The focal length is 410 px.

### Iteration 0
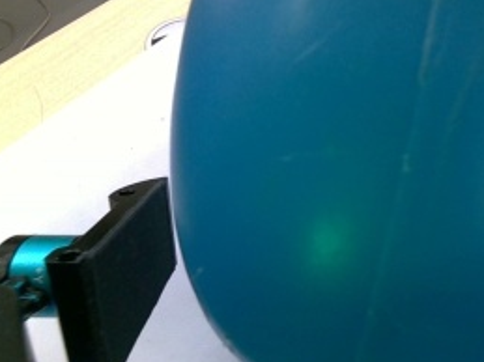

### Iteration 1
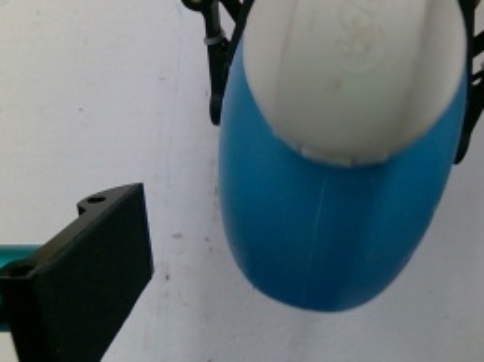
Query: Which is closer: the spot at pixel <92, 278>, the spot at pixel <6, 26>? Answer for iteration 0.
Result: the spot at pixel <92, 278>
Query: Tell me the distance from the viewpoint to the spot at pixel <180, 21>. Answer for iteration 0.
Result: approx. 13.3 inches

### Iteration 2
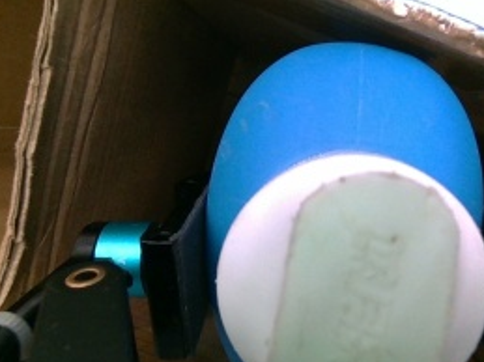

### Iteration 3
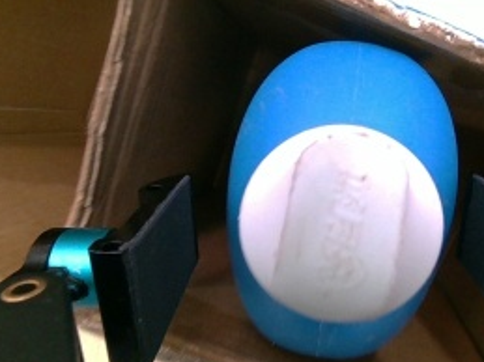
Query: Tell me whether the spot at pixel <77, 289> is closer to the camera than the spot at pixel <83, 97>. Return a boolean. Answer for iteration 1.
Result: true
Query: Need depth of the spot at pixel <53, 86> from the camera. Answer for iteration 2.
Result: approx. 3.4 inches
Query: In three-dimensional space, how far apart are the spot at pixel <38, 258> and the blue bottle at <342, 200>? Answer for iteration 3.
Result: approx. 2.3 inches
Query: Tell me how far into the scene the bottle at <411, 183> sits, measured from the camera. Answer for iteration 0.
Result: approx. 1.8 inches
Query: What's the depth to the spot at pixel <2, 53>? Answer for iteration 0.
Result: approx. 53.3 inches
